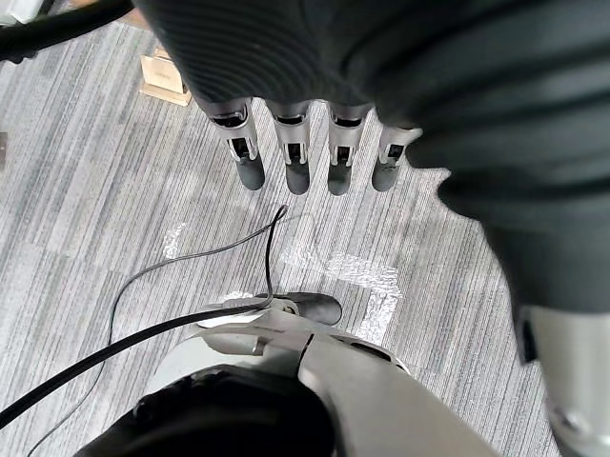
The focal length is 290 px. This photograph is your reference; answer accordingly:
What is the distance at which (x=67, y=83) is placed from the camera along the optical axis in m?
0.639

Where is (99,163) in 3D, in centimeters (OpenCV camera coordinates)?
(-45.8, -15.6, 62.2)

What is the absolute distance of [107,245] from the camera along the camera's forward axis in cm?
60.9

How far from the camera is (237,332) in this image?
15.7cm

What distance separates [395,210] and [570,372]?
561mm

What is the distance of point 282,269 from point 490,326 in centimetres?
43.0

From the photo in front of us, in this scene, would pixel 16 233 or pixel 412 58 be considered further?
pixel 16 233

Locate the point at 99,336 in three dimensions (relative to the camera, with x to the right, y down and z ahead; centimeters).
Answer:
(-44.0, 20.5, 59.7)

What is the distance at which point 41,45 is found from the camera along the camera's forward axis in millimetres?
99

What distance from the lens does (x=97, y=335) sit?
1.958 ft

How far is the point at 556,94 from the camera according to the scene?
1.78 inches

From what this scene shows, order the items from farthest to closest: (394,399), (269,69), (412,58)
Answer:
(394,399) > (269,69) > (412,58)

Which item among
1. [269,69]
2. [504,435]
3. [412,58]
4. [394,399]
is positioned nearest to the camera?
[412,58]

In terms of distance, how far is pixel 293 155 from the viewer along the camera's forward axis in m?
0.166

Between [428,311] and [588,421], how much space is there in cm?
56.7

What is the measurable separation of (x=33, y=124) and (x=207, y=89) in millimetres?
820

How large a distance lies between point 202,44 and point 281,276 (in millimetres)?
546

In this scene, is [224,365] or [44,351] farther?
[44,351]

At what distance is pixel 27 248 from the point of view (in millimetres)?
613

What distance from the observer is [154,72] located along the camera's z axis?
0.603 meters

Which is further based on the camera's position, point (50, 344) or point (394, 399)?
point (50, 344)

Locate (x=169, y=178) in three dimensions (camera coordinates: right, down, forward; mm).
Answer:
(-307, -123, 615)

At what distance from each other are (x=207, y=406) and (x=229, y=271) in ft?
1.648
